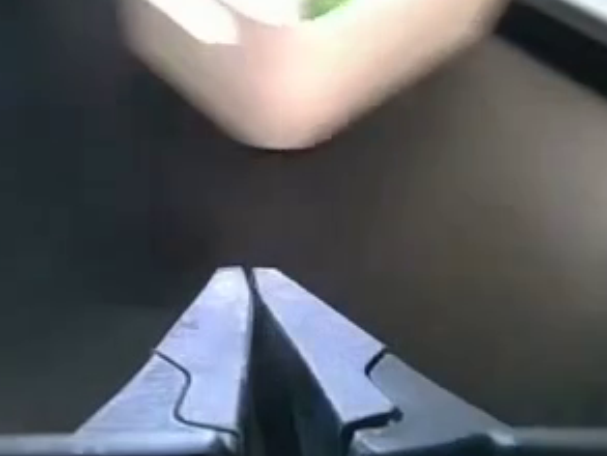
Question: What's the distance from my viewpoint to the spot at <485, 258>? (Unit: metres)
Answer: It's roughly 0.308 m from the lens.

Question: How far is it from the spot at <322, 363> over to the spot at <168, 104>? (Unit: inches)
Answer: Around 11.1 in, point to point.

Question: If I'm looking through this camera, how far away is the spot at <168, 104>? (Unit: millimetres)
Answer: Roughly 336 mm.

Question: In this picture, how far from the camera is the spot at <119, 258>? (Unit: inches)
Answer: It's 10.9 in away.

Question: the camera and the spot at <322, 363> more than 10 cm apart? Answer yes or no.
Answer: No.

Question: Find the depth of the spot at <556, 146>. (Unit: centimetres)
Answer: It's roughly 35.6 cm from the lens.

